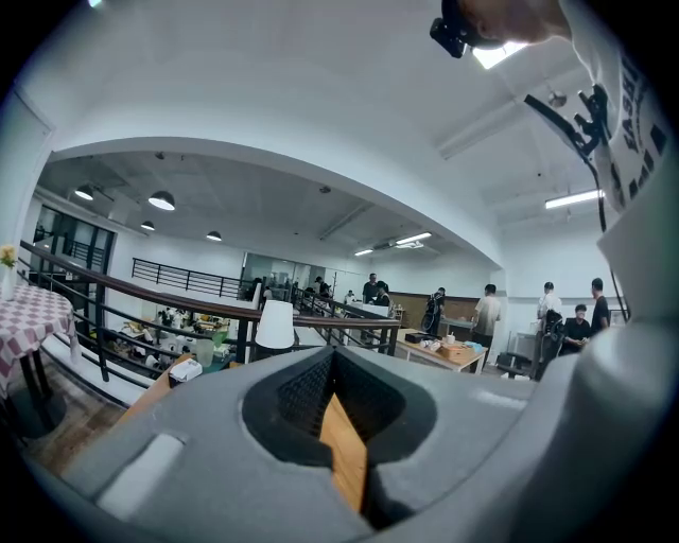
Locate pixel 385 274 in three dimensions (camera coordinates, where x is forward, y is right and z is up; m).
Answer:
(6.556, 2.090, -0.199)

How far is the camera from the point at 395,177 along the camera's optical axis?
148.6cm

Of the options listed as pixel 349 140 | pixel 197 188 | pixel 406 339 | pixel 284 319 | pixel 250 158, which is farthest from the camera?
pixel 197 188

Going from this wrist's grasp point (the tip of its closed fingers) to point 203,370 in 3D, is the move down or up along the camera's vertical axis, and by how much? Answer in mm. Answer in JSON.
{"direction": "down", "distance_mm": 344}

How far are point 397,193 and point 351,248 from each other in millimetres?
4977

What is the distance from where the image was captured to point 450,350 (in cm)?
111.2

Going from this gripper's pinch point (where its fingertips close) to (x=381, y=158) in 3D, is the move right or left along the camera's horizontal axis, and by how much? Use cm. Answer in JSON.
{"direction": "right", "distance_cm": 47.0}

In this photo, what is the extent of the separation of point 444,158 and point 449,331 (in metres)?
4.448

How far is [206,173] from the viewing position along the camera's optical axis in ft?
9.590

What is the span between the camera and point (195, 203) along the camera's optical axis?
13.804 ft

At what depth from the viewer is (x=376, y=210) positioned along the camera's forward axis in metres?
4.140

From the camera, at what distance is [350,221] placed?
4.736 metres

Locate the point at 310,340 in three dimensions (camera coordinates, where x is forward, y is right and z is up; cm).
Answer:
(365.8, -61.4, -173.1)

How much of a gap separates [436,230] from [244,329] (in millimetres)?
2322

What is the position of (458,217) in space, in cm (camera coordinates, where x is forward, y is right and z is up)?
(195.1, 179.6, 75.4)

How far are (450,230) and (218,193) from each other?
5.584m

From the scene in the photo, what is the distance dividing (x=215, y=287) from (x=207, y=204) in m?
2.986

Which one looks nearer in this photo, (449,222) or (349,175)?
(349,175)

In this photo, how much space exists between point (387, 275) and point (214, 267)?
261.97 inches

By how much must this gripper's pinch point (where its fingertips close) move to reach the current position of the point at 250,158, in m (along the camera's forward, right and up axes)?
(0.957, -0.699, 0.960)

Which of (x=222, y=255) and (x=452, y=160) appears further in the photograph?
(x=222, y=255)

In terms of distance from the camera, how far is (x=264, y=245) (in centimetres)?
547.2

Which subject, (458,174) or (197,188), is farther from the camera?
(197,188)

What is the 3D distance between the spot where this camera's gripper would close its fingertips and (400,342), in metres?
1.850

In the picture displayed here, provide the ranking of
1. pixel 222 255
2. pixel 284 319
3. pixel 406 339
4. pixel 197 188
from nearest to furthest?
pixel 284 319
pixel 406 339
pixel 197 188
pixel 222 255

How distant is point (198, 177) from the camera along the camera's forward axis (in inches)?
119.29

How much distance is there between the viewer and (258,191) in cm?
381.3
